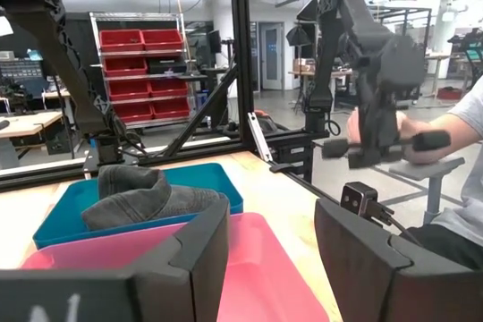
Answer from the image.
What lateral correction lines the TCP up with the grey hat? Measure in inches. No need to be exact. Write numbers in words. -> six inches left
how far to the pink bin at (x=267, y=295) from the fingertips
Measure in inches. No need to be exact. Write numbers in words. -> ten inches
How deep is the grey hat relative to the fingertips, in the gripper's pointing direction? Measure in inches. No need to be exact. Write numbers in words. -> nine inches
